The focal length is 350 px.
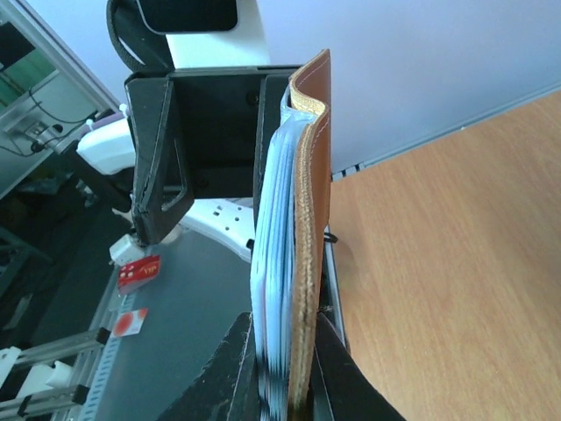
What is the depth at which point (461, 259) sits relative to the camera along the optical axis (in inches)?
18.05

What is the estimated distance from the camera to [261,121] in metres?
0.14

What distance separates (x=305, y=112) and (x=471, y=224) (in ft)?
1.54

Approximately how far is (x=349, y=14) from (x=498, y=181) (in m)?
0.35

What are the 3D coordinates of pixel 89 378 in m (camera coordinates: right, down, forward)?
(-0.368, 0.333, 0.666)

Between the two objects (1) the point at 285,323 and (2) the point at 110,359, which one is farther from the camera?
(2) the point at 110,359

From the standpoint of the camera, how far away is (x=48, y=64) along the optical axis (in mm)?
725

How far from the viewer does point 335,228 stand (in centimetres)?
60.9

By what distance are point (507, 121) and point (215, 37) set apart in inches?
23.00

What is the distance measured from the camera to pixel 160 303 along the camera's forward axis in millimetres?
706

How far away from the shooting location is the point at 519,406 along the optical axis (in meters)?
0.33

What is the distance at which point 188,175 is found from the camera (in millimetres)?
180

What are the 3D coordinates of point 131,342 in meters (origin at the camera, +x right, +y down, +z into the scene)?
(-0.288, 0.265, 0.674)

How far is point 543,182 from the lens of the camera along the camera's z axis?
1.543 feet

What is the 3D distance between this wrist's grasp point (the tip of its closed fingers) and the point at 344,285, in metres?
0.45

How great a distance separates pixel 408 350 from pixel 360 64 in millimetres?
472

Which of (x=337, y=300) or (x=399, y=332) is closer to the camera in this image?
(x=399, y=332)

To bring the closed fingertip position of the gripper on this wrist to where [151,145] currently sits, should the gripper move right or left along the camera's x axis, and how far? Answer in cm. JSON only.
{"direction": "left", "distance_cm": 4.8}

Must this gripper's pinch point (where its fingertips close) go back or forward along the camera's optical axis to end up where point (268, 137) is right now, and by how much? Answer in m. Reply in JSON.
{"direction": "forward", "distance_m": 0.037}

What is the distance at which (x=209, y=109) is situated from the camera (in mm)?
168

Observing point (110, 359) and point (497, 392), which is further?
point (110, 359)

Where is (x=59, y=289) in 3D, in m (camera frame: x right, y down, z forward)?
(-1.852, 0.693, 2.889)

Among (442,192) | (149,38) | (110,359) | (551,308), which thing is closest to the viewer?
(149,38)

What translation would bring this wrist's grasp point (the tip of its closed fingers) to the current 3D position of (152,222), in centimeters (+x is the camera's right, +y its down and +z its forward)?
(-4.3, -2.9, 2.1)

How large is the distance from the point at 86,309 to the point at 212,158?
2761 mm

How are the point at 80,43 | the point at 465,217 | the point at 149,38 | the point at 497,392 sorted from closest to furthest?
the point at 149,38
the point at 497,392
the point at 465,217
the point at 80,43
